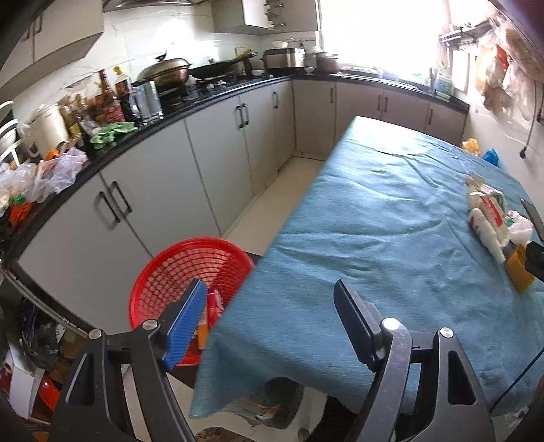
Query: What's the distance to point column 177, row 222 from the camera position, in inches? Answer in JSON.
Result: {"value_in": 32.9}
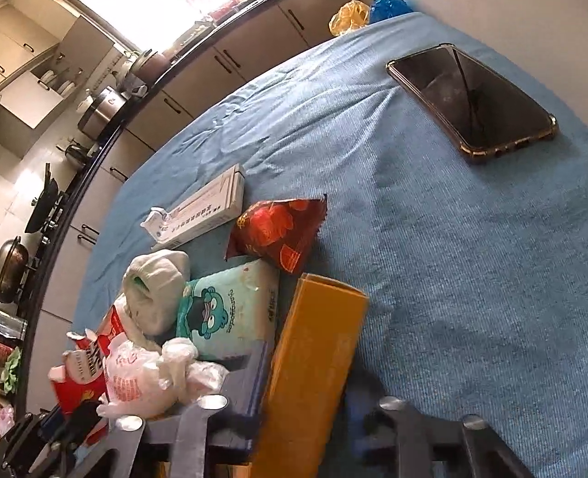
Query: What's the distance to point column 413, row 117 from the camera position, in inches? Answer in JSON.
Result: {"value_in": 7.3}
